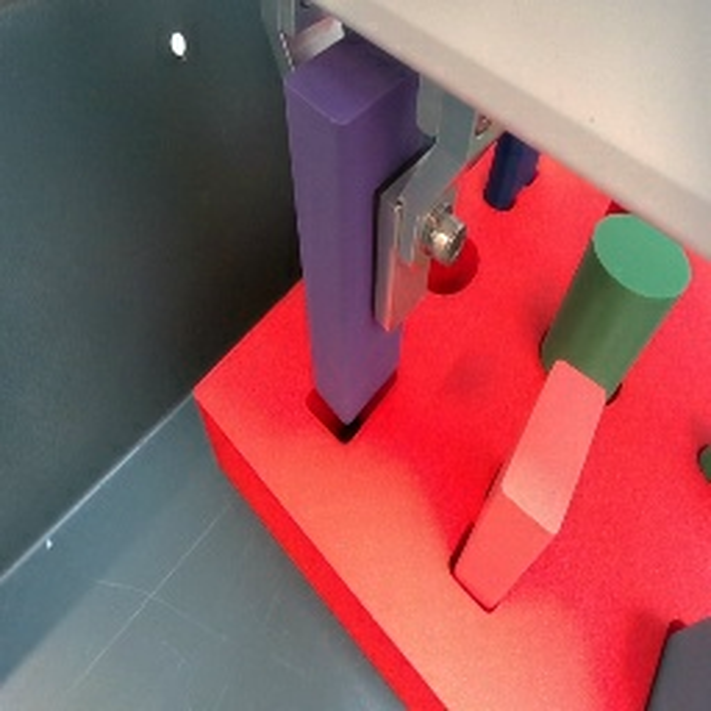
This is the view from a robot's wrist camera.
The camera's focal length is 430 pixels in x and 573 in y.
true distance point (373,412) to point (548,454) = 3 inches.
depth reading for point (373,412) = 7 inches.
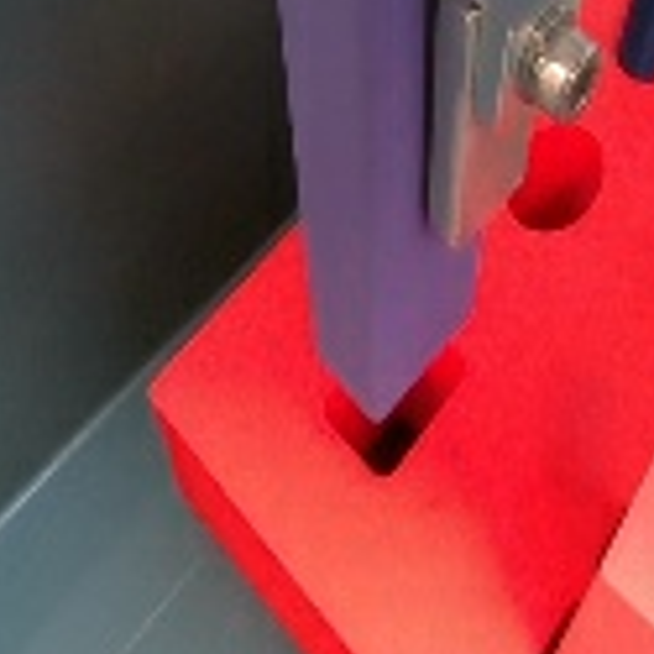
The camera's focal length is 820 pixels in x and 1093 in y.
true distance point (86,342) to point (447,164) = 6 inches.
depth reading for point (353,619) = 8 inches.
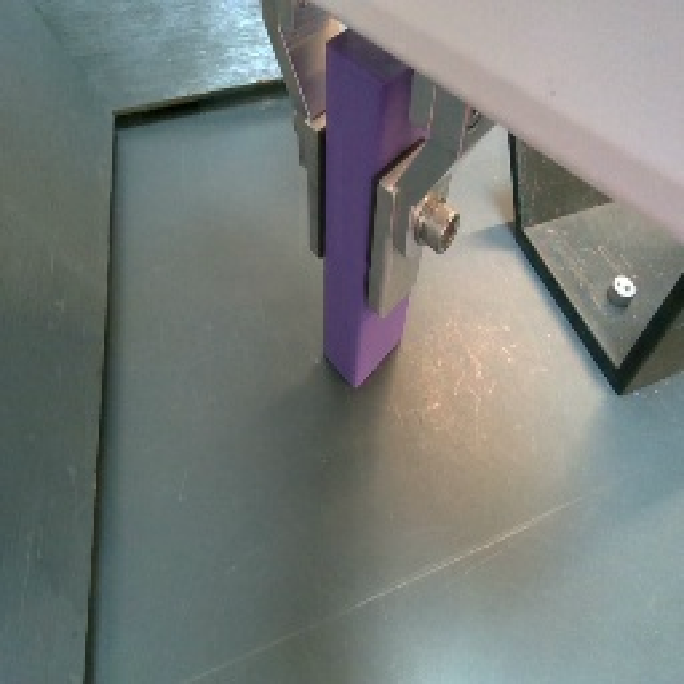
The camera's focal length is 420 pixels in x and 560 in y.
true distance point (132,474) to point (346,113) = 5 inches.
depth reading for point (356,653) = 5 inches.
